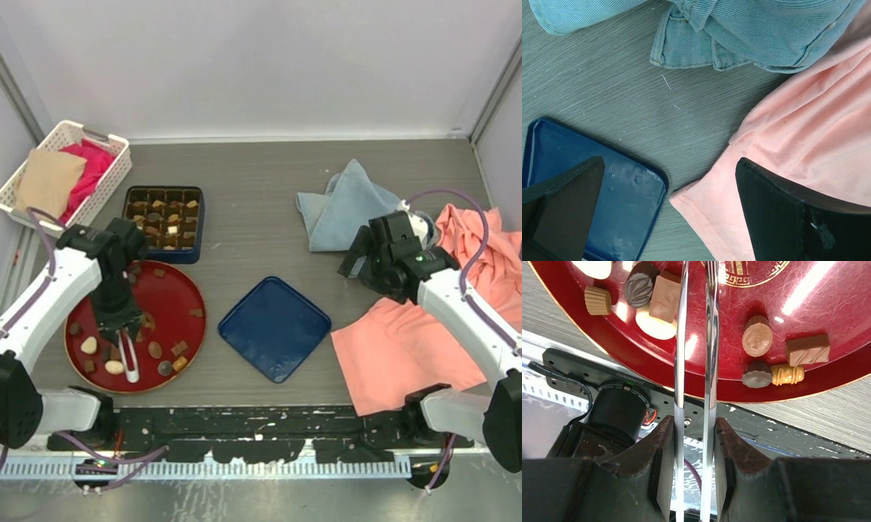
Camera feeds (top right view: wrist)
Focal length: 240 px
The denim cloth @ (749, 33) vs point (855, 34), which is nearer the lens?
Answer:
The denim cloth @ (749, 33)
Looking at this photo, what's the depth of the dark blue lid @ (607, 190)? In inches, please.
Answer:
11.1 inches
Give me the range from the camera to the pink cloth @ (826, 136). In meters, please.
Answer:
0.215 meters
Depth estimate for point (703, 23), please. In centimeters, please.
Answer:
14.4 centimeters
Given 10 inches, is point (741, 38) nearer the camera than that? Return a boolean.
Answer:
True
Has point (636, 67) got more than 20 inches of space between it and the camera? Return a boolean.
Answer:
False
